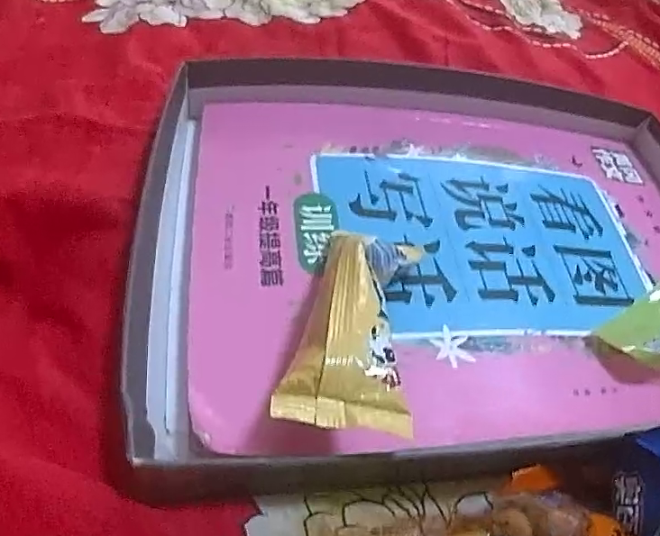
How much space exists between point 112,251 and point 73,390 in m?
0.06

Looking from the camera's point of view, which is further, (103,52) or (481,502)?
(103,52)

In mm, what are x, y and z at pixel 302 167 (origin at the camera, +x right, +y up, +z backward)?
(-14, 52, -280)

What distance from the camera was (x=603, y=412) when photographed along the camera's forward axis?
8.15 inches

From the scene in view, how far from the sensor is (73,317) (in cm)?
21.2

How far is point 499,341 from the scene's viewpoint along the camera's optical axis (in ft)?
0.73

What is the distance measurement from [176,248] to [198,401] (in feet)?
0.24

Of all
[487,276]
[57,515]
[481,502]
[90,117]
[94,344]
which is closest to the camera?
[57,515]

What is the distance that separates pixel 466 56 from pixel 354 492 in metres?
0.31

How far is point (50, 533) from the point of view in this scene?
0.14m

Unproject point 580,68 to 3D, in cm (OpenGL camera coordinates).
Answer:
(19.0, 17.1, -39.8)

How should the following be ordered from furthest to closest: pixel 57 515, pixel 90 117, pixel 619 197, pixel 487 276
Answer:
1. pixel 619 197
2. pixel 90 117
3. pixel 487 276
4. pixel 57 515

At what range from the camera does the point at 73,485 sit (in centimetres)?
15.4

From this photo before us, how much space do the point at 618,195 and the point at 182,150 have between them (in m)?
0.25

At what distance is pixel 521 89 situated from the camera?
0.32 m

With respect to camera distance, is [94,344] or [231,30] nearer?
[94,344]

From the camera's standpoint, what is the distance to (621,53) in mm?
434

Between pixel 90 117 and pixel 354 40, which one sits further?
pixel 354 40

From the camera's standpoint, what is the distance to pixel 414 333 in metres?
0.22

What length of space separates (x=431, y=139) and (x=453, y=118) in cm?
3.0

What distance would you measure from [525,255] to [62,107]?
260 millimetres

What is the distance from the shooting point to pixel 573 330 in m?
0.23

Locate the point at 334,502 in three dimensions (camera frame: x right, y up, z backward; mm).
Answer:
(1, -75, -168)
